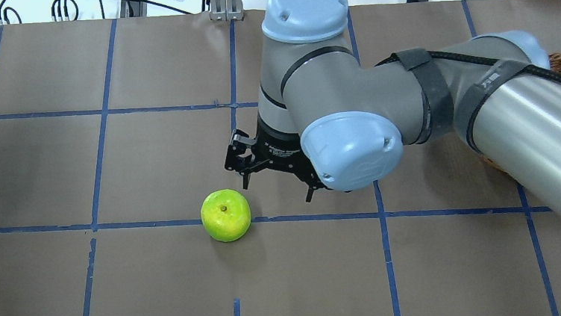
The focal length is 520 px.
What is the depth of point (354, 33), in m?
1.037
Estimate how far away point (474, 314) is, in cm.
80.0
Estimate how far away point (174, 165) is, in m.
0.939
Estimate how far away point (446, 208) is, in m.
0.869
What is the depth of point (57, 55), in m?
1.057
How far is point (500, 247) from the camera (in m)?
0.836
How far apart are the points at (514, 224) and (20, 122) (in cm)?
89.9
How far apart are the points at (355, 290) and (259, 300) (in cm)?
15.4
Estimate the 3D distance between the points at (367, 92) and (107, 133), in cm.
63.1
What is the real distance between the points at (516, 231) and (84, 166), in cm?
74.4
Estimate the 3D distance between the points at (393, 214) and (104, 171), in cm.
51.0
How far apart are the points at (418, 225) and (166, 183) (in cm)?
43.4
